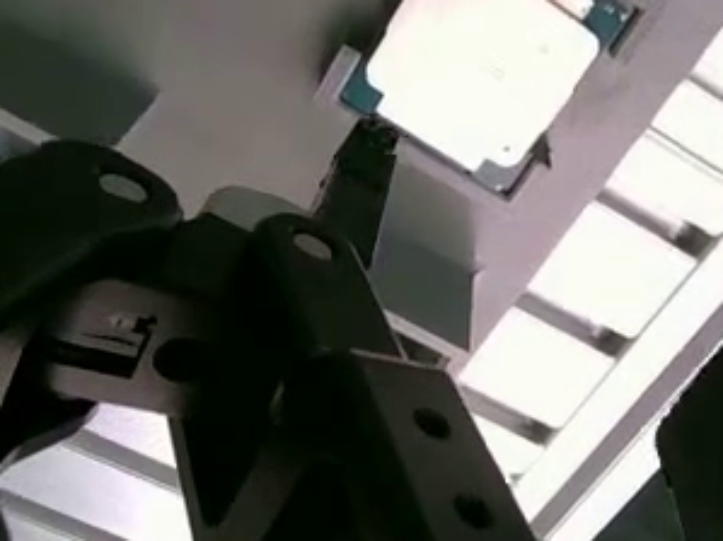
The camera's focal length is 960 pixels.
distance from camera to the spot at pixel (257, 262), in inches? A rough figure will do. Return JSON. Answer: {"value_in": 4}
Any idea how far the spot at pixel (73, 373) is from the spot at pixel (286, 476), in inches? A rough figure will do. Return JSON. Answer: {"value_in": 1}
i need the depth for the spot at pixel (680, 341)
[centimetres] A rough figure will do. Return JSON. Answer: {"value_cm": 28}
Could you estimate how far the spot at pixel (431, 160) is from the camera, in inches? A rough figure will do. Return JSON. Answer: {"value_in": 9}
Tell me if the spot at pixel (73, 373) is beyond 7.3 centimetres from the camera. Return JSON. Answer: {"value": true}
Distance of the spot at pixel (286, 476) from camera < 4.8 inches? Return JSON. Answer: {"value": true}
